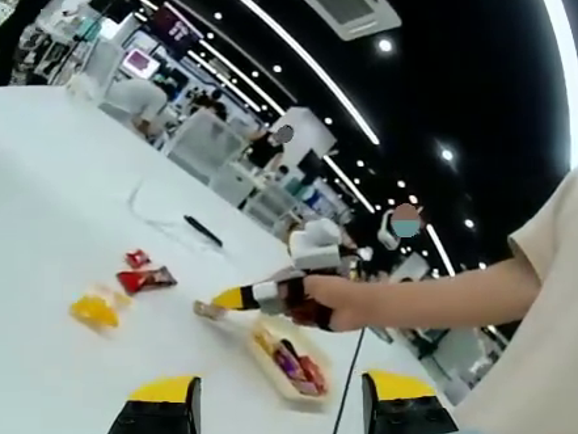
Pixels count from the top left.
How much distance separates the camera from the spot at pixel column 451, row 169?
368.4cm
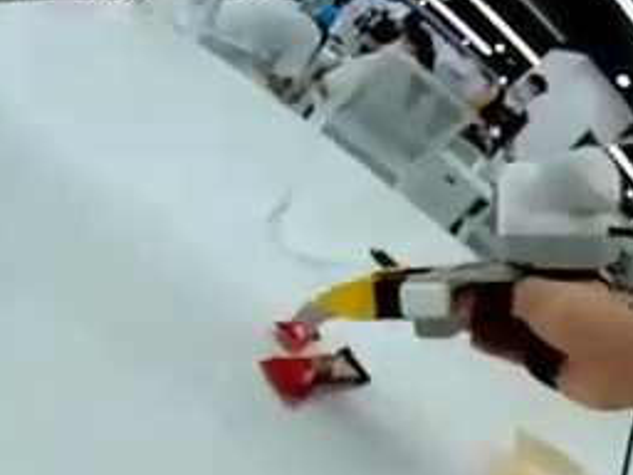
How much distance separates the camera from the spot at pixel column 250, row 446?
28.5cm
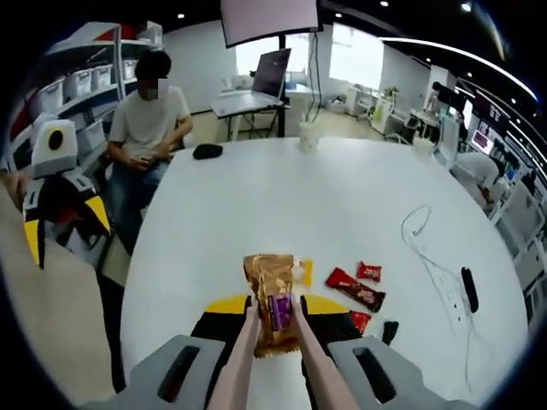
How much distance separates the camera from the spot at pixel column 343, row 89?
380.7cm
